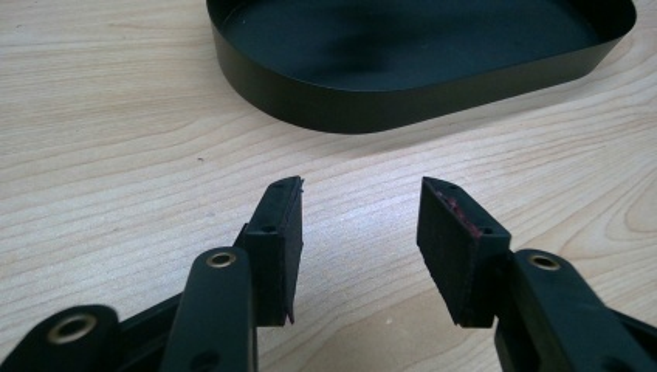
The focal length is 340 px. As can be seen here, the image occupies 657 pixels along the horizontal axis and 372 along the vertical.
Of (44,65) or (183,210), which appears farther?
(44,65)

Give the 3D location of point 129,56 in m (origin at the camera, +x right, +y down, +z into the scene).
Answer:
(-0.114, -0.074, 0.192)

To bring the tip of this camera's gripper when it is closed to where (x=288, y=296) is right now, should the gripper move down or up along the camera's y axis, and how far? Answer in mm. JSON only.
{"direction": "down", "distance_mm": 20}

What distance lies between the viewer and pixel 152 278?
12.8 cm

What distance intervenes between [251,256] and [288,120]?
11.3 cm

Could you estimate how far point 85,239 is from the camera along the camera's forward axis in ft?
0.435

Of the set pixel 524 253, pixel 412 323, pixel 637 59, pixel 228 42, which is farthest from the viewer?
pixel 637 59

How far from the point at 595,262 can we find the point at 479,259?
0.405ft

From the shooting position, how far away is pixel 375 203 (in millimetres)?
157

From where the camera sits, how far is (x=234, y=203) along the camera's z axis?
0.489 feet

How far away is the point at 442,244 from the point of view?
0.285 feet

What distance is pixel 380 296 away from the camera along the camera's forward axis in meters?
0.134

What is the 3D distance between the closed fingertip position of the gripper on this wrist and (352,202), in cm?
4.4

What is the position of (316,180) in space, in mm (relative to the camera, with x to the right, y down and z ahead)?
(-5, -2, 161)

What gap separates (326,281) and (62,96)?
16.3 centimetres

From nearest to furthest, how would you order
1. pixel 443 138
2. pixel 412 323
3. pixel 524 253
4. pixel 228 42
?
pixel 524 253, pixel 412 323, pixel 228 42, pixel 443 138

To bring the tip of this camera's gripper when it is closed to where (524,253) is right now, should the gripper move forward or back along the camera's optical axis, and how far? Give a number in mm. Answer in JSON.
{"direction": "back", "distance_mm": 42}

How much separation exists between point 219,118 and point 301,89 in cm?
4.9

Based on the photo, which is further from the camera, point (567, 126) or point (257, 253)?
point (567, 126)

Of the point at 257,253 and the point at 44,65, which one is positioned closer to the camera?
the point at 257,253

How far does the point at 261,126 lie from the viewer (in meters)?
0.175

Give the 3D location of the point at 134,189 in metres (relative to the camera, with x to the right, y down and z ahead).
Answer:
(-0.085, 0.002, 0.147)

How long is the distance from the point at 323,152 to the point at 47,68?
0.156 meters

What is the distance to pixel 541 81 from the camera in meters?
0.209

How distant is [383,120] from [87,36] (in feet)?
0.596

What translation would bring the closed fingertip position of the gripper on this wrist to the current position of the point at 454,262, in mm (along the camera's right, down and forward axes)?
(20, 12, -32)

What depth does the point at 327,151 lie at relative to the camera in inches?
6.73
